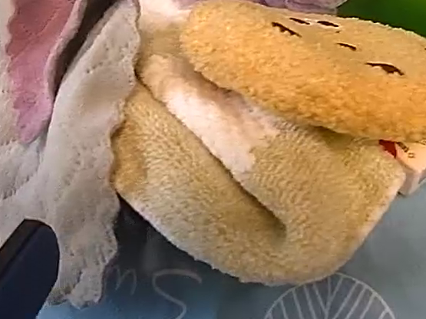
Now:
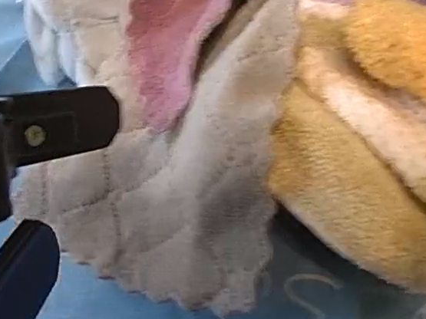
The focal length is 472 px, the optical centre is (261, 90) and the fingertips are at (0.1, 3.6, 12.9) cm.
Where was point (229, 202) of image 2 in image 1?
[79, 202]
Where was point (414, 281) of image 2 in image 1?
[239, 269]
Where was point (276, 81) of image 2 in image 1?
[119, 89]
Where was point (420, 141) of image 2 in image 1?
[246, 137]
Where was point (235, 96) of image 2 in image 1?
[81, 105]
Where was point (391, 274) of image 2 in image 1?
[219, 263]
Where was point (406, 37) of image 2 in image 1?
[225, 41]
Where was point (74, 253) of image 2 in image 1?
out of view
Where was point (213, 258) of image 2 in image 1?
[70, 254]
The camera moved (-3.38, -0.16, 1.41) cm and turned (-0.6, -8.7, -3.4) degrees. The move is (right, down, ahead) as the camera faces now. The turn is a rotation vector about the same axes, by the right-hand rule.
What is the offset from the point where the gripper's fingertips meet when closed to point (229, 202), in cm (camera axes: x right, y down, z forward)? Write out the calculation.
In image 1: (79, 202)
Lens distortion: too large to triangulate
Estimated depth ≈ 15.8 cm
Right of the camera = (x − centre x) × depth / focal length = (229 − 261) × 15.8 / 472 = -1.1 cm
Down from the camera = (y − centre y) × depth / focal length = (202 − 90) × 15.8 / 472 = 3.7 cm
Offset = (right, down, depth) − fingertips = (-1.1, 3.7, 15.8) − (0.1, 3.6, 12.9) = (-1.2, 0.1, 2.9) cm
Between the fingers? no
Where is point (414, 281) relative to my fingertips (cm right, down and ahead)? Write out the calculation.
In image 1: (239, 269)
Lens distortion: too large to triangulate
Estimated depth ≈ 12.8 cm
Right of the camera ≈ 4.6 cm
Down from the camera ≈ 5.7 cm
Offset = (right, down, depth) − fingertips = (4.6, 5.7, 12.8) − (0.1, 3.6, 12.9) = (4.5, 2.1, -0.1) cm
Between the fingers? no
